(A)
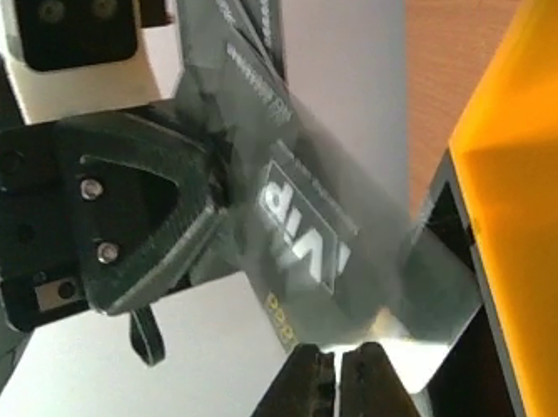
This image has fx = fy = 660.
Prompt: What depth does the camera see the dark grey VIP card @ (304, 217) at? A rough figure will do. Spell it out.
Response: Six inches.

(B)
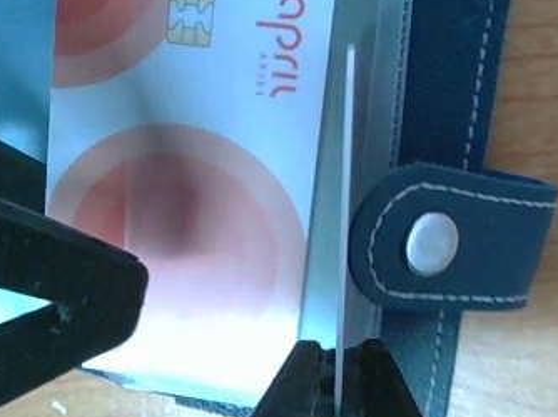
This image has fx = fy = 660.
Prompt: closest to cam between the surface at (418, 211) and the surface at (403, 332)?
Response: The surface at (418, 211).

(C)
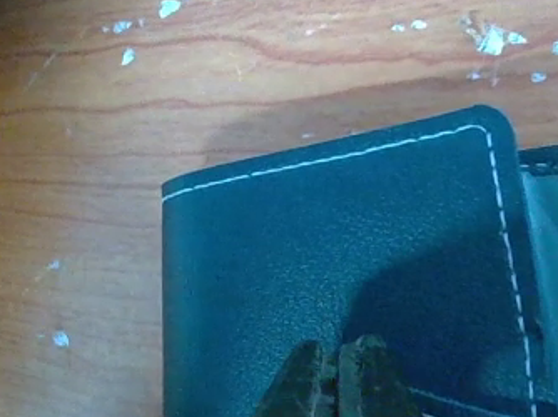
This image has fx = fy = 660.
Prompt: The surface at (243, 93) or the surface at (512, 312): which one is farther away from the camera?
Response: The surface at (243, 93).

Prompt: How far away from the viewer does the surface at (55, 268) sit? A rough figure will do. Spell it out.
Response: Seven inches.

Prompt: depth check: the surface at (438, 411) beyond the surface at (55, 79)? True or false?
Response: False.

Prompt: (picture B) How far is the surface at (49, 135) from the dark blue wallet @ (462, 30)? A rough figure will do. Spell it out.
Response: Three inches.

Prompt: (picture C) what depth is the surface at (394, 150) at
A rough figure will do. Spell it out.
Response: Four inches.

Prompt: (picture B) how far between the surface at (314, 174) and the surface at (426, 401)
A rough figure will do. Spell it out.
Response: Two inches.

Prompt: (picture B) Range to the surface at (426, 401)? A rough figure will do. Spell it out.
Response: Five inches.

